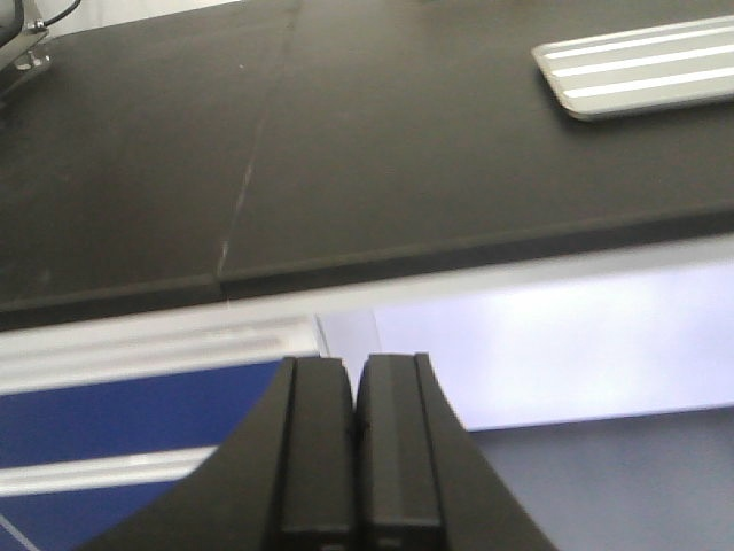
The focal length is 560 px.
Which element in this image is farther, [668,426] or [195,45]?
[668,426]

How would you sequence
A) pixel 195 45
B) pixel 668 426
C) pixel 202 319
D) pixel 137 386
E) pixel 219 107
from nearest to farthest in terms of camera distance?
pixel 202 319 → pixel 137 386 → pixel 219 107 → pixel 195 45 → pixel 668 426

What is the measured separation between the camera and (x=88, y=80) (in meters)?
0.770

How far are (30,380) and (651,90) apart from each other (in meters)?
0.555

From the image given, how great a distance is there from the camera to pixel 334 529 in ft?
0.248

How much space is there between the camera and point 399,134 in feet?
1.572

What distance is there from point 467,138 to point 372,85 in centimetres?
16.2

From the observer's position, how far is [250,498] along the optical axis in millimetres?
75

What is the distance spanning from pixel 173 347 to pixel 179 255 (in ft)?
0.278

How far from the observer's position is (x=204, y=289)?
0.380 m

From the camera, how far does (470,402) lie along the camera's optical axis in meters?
1.021

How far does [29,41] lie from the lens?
845 mm

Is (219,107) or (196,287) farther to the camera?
(219,107)

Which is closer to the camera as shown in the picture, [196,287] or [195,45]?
[196,287]

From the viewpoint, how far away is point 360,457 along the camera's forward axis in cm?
9.2

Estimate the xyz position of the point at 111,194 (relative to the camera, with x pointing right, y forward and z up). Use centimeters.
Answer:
(-21.2, 49.2, 4.9)

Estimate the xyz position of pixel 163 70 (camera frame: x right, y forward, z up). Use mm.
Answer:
(-254, 746, 238)

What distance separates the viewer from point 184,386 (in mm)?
473

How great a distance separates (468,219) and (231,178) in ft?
0.695

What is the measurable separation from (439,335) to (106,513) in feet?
1.745

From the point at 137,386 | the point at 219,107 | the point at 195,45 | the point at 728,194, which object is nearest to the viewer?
the point at 728,194

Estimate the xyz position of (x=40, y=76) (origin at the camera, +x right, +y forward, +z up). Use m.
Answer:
(-0.466, 0.838, 0.259)

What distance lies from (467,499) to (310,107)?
0.520 metres
